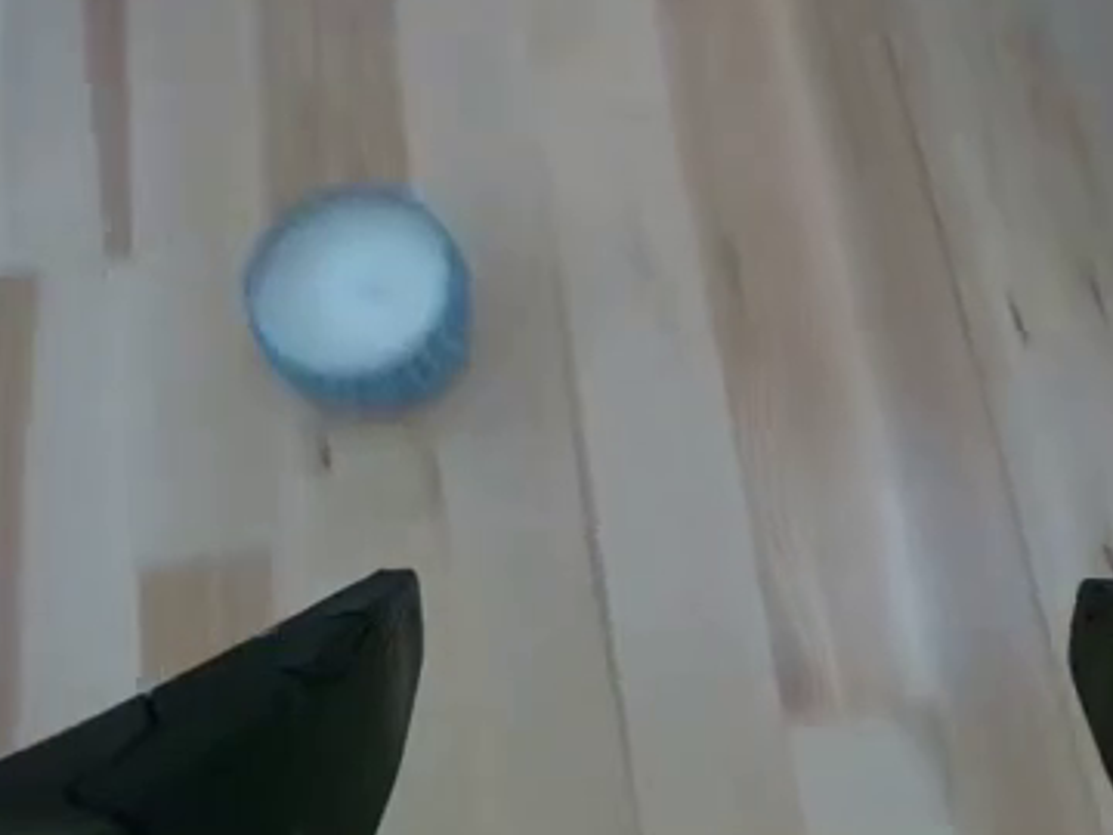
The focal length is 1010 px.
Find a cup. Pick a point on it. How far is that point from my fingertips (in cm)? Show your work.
Where the fingertips would meet: at (753, 615), depth ≈ 10.9 cm
Cup: at (353, 292), depth ≈ 28.1 cm
Ahead = object depth - fingertip depth = 28.1 - 10.9 = 17.2 cm
Right of the fingertips ≈ -9.5 cm
Down from the fingertips ≈ -6.1 cm
Straight-line distance = √(ahead² + right² + down²) = √(17.2² + (-9.5)² + (-6.1)²) = 20.6 cm
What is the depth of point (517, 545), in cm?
29.3
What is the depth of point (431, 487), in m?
0.30
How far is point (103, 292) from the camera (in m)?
0.32
